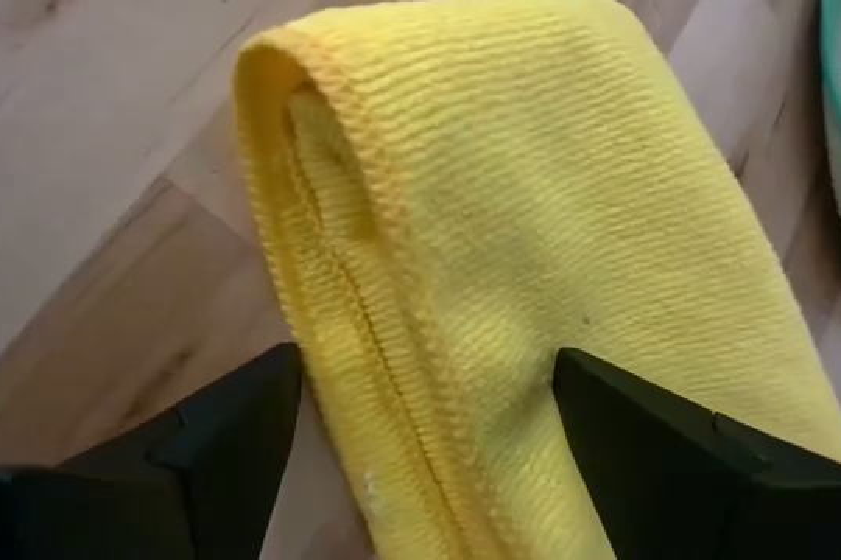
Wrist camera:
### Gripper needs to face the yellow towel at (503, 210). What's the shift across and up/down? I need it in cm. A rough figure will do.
right 1 centimeter, then up 4 centimeters

